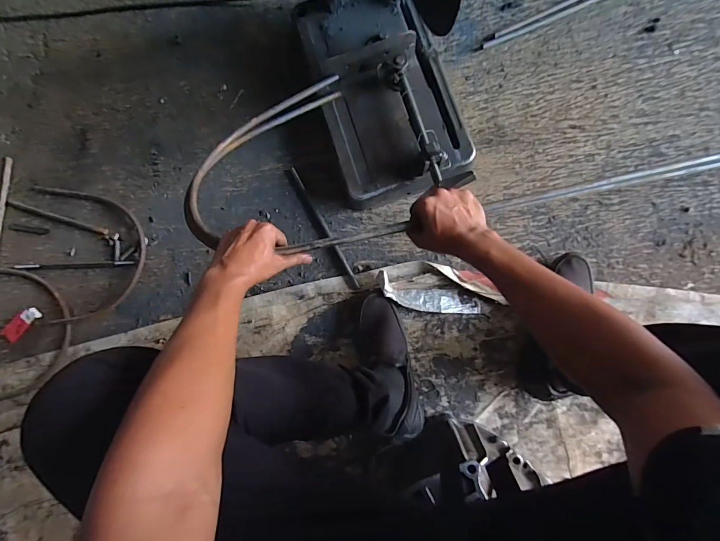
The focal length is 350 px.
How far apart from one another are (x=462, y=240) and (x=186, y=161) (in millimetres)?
641

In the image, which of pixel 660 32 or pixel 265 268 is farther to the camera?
pixel 660 32

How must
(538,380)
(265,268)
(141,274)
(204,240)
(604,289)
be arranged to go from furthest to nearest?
(141,274) > (604,289) > (538,380) > (204,240) > (265,268)

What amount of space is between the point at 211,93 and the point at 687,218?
3.306 feet

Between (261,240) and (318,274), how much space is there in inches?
11.34

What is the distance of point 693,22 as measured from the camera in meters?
0.705

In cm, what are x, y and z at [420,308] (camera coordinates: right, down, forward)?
(11.8, 7.3, 68.3)

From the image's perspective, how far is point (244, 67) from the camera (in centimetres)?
79.4

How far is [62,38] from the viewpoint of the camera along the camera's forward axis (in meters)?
0.829

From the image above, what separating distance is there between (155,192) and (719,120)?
3.789 feet

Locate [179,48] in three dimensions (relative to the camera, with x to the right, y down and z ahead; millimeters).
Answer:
(-408, -499, 795)

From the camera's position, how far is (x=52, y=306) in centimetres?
76.3

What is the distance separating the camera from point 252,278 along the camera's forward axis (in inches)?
16.85

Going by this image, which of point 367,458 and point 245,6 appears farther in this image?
point 245,6

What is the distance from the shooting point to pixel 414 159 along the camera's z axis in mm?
661

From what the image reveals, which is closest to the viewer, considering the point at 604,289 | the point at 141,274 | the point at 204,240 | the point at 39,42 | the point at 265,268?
the point at 265,268

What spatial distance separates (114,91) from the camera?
31.54 inches

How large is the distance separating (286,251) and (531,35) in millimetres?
701

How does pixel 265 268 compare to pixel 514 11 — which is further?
pixel 514 11

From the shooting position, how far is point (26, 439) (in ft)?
0.969

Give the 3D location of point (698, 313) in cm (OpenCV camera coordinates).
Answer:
(62.2, 7.9, 64.8)

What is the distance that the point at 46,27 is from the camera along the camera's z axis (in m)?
0.835

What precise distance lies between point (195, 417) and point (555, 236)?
687 mm
